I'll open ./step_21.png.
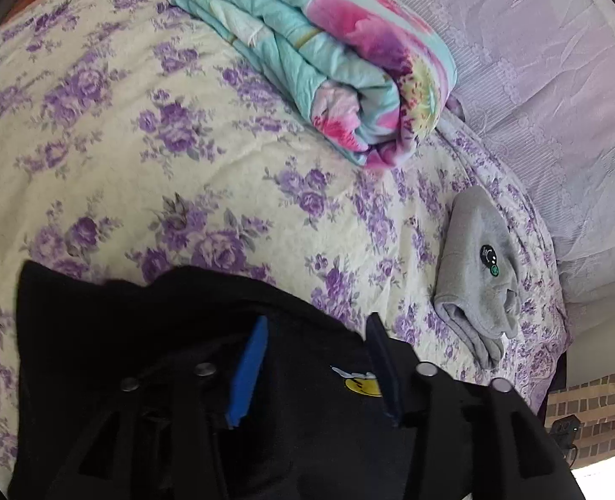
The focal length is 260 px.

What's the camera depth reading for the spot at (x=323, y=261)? 17.1 cm
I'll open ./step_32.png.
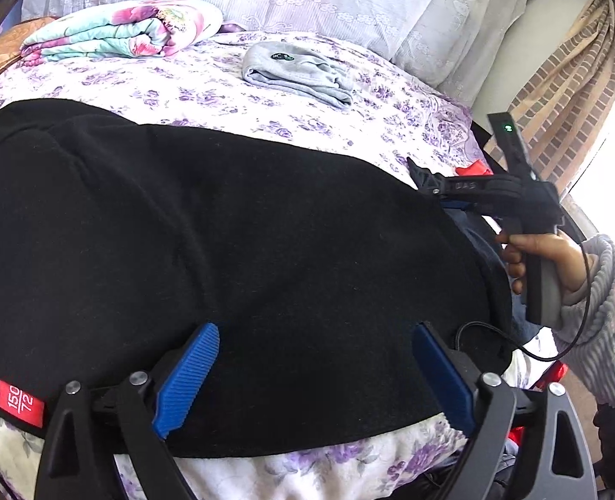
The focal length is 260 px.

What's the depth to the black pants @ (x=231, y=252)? 11.9 cm
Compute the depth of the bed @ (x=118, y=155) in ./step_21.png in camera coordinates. 11.1 cm
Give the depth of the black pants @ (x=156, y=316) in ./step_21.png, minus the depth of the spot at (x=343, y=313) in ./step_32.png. -2.4 cm
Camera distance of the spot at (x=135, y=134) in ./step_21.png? 11.9 cm
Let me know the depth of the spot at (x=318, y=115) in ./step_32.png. 36.6 cm
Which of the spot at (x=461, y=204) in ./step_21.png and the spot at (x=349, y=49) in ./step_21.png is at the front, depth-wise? the spot at (x=349, y=49) in ./step_21.png
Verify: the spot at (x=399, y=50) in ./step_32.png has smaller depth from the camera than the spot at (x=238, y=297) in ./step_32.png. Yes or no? no
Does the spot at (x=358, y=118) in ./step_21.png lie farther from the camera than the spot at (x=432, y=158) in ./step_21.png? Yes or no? no
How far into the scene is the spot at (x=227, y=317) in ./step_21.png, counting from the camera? 11.6 cm
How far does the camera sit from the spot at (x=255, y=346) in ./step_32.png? 9.8 cm
